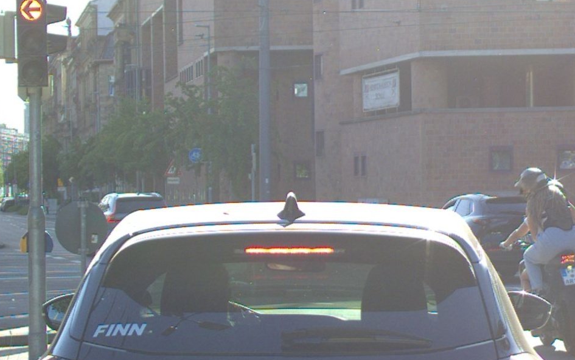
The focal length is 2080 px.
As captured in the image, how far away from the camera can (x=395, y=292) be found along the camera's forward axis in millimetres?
5945

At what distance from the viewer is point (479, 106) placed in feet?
245

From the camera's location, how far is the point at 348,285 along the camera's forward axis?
5.96m

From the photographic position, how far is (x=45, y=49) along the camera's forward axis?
18341 millimetres

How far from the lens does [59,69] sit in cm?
1831

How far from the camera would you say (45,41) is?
18.3 meters

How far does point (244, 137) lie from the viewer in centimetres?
7912

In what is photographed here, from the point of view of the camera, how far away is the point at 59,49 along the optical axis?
18.4 m

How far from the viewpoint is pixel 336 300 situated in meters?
5.90
